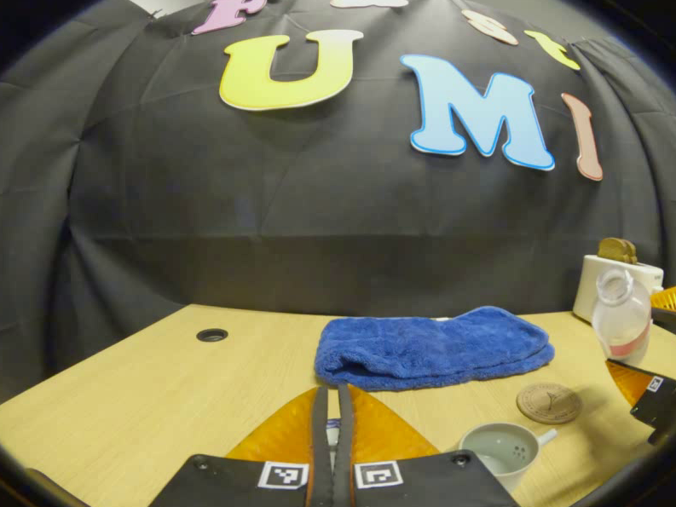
[request] Less than 10 cm between the lens and the folded blue towel at pixel (432, 348)?
a. No
b. Yes
[reply] a. No
[request] What depth does the camera see the light wood-grain table at pixel (151, 397) at?
a. 15.2 cm
b. 22.8 cm
[reply] b. 22.8 cm
[request] Pixel (268, 370) and pixel (280, 246): how much farther off is the second one?
a. 11.8 cm
b. 22.2 cm
c. 42.1 cm
[reply] b. 22.2 cm
[request] depth of pixel (379, 299)
a. 98.5 cm
b. 31.4 cm
c. 174.2 cm
d. 55.6 cm
[reply] d. 55.6 cm
